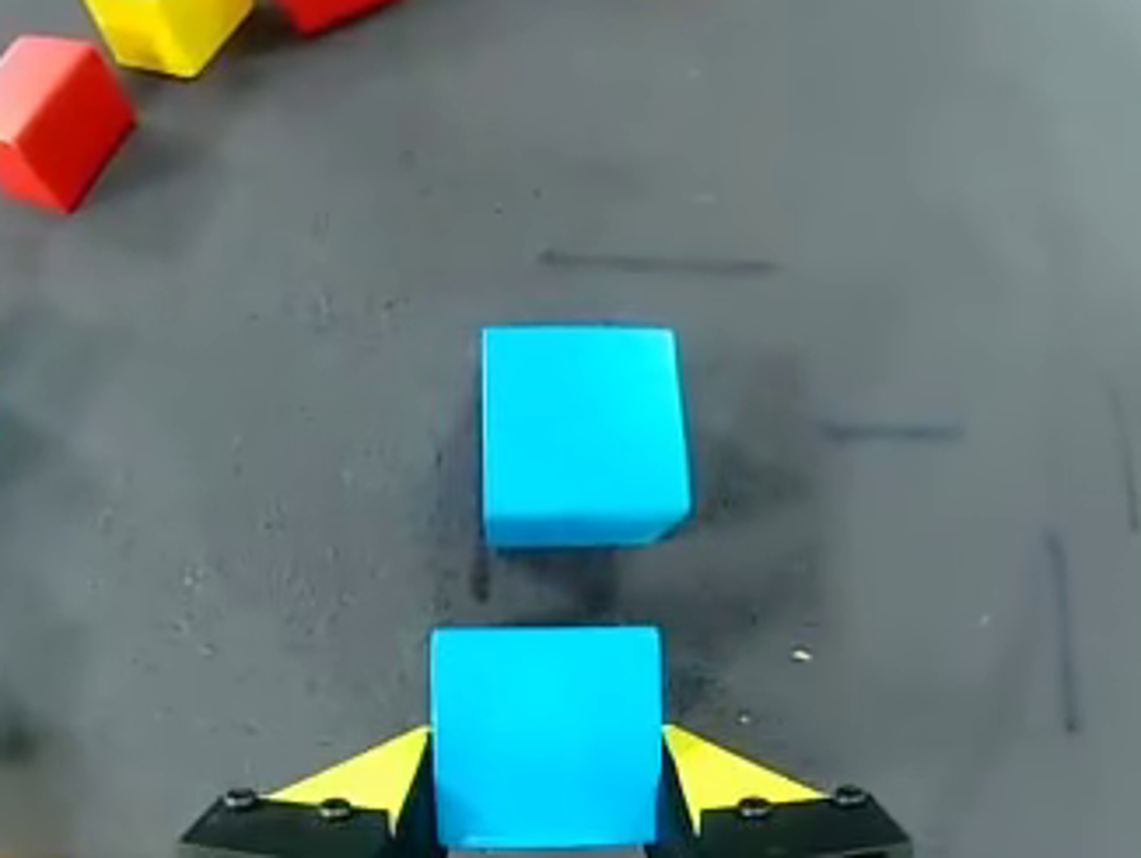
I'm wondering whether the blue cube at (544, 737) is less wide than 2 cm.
Nope
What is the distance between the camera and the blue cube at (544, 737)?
92 mm
